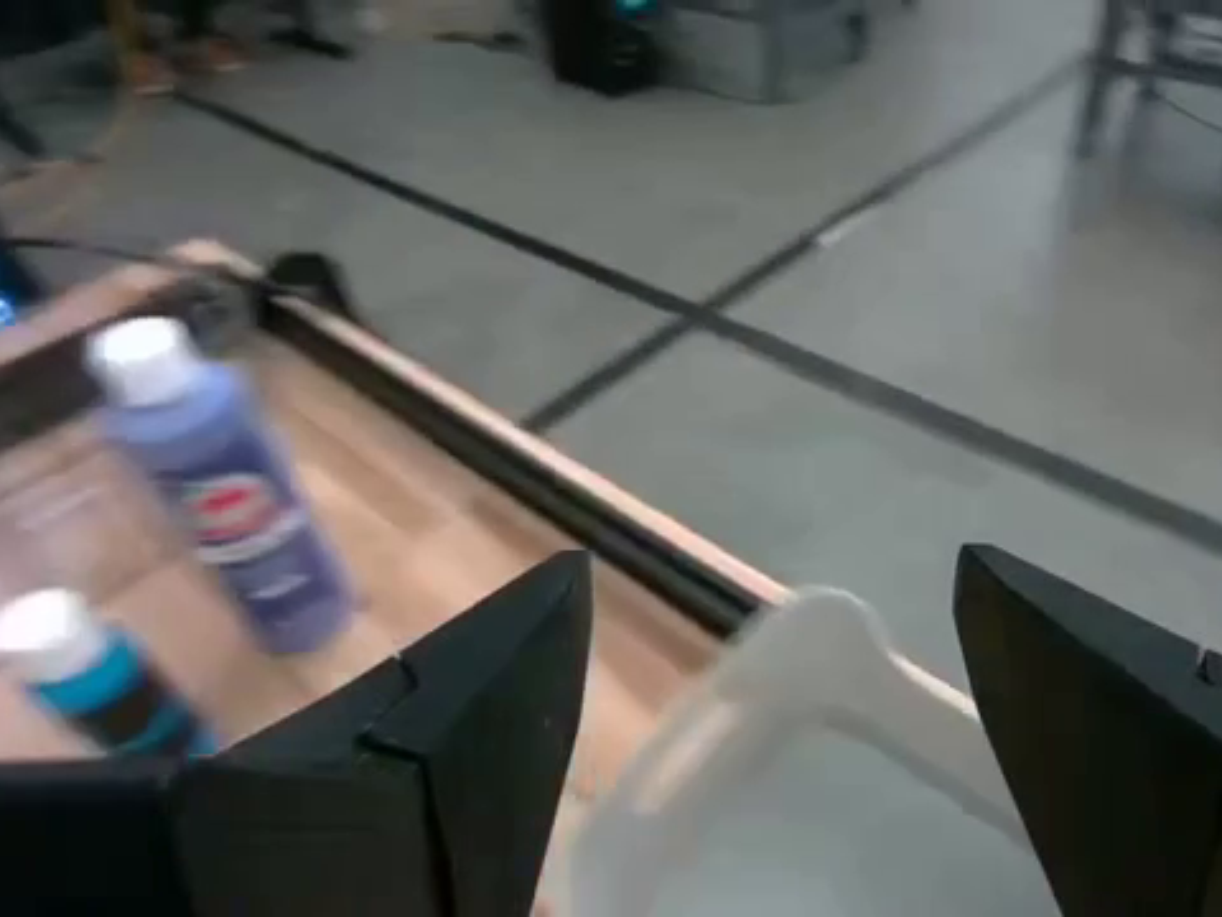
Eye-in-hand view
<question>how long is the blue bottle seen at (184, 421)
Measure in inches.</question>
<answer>6.4</answer>
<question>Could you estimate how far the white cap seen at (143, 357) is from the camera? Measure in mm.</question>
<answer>294</answer>
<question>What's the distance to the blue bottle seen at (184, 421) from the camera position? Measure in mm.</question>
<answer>304</answer>
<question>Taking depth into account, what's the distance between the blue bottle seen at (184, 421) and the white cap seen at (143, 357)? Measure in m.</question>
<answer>0.026</answer>
